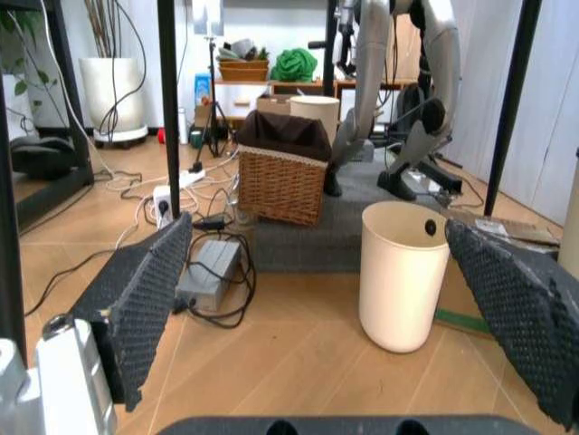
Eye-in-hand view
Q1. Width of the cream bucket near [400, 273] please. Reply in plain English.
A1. The breadth of the cream bucket near [400, 273] is about 198 mm.

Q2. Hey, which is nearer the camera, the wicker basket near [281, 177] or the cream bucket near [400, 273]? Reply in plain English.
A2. Looking at the wicker basket near [281, 177] and the cream bucket near [400, 273], what sits nearer the lens is the cream bucket.

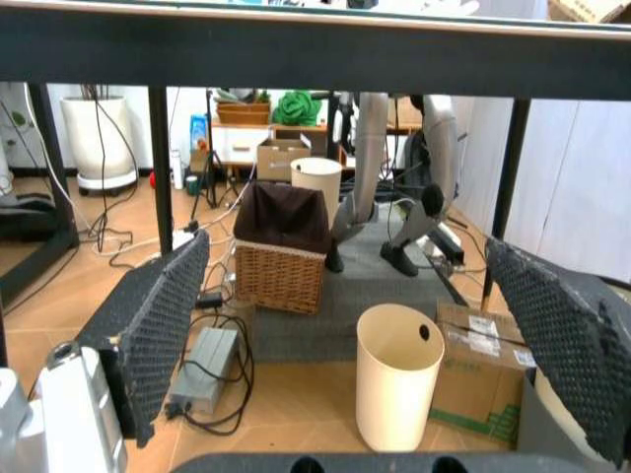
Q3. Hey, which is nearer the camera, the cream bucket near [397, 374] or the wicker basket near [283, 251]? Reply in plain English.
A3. Looking at the cream bucket near [397, 374] and the wicker basket near [283, 251], what sits nearer the lens is the cream bucket.

